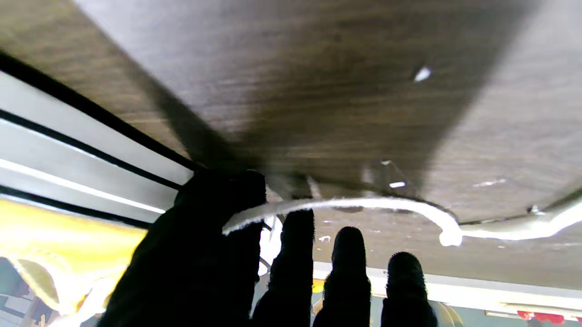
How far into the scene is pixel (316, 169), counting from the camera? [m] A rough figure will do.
Its depth is about 0.11m.
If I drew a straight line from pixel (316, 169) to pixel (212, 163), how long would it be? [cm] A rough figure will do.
Roughly 5cm.
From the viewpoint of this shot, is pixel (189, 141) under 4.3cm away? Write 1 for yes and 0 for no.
0
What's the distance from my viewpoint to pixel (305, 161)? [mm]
It's about 107mm away.
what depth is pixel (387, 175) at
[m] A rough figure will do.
The camera is 0.11m from pixel (387, 175).
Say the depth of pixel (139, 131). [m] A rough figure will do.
I'd say 0.10m.
